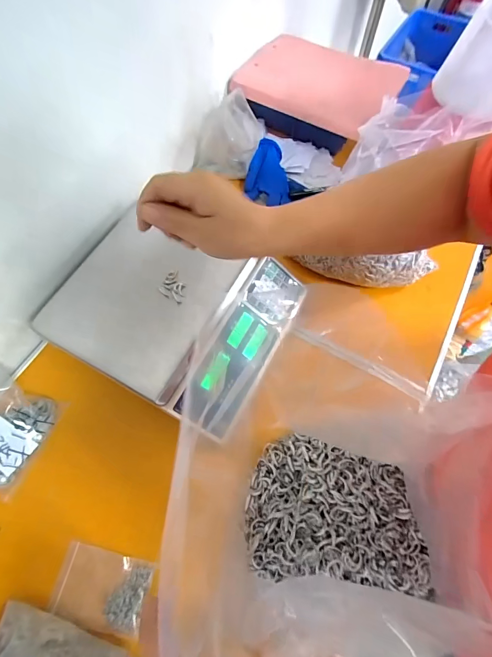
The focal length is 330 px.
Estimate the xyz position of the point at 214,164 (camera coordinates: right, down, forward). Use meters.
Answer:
(-0.065, -0.342, 0.688)

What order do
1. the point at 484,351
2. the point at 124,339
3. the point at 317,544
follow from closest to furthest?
1. the point at 317,544
2. the point at 124,339
3. the point at 484,351

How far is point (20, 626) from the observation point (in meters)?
0.373

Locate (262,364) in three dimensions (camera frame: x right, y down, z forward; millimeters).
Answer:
(25, 56, 508)

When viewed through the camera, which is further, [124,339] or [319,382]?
[319,382]

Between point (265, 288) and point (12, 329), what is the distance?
1.304 ft

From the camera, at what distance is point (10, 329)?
0.506m

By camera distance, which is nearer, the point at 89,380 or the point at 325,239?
the point at 325,239

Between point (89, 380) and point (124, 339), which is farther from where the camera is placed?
point (89, 380)

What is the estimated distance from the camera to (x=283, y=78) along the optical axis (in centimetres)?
67.1

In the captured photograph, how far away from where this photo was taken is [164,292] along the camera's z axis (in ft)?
1.562

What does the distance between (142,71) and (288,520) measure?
0.756 metres

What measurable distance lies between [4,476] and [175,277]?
363 millimetres

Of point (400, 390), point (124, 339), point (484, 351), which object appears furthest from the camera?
point (484, 351)

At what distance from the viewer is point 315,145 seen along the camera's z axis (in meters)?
0.715

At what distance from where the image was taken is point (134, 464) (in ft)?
1.625

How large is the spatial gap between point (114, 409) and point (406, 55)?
1.975 metres

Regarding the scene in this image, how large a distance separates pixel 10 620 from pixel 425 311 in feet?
2.383

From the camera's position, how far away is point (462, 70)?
44.3 centimetres

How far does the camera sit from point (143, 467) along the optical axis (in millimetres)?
496

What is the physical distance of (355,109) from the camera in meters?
0.662

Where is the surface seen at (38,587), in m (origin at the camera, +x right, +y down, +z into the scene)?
(-0.264, 0.329, 0.418)

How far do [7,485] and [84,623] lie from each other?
0.205 meters
